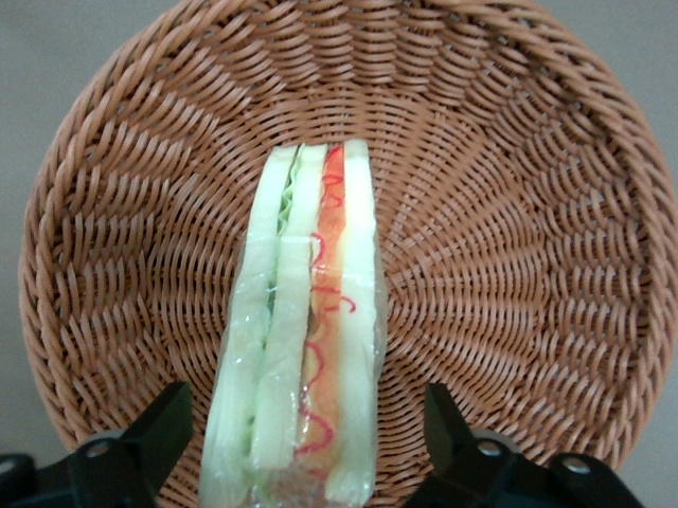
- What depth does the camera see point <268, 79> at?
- 19.9 cm.
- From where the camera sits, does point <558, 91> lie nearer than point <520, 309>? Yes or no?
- Yes.
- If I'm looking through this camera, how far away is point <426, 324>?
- 22.4 cm.
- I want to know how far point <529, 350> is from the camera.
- 22.9 cm.
